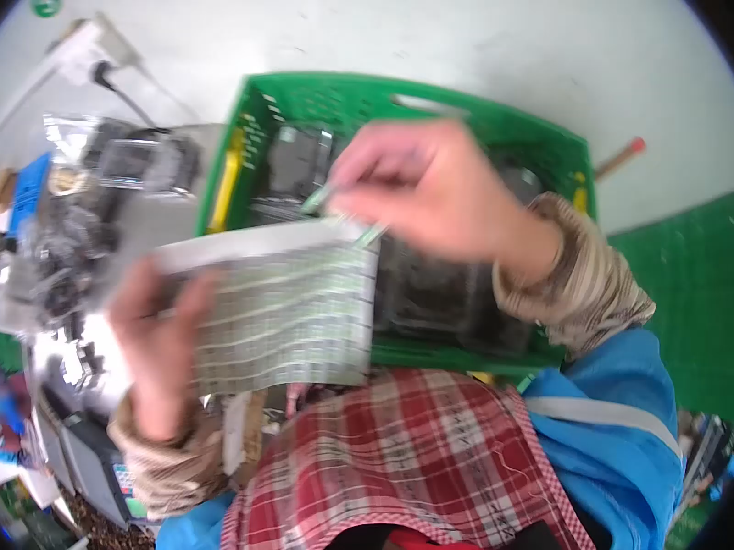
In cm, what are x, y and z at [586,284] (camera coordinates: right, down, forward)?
(15.9, 0.7, 15.9)

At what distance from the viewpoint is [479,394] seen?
0.707ft

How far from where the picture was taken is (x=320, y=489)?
151 mm

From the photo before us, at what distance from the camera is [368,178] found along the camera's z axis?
17.5cm

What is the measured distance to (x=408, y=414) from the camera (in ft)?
0.71

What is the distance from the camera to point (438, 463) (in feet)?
0.56

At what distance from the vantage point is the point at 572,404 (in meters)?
0.15

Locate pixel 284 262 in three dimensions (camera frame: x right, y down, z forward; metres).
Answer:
(-0.070, -0.011, 0.232)

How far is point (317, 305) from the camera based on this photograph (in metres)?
0.29

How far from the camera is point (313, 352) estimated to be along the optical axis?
0.31 meters

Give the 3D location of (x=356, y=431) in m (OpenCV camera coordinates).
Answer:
(-0.008, 0.141, 0.226)

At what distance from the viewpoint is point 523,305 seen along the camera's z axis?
19.9 cm
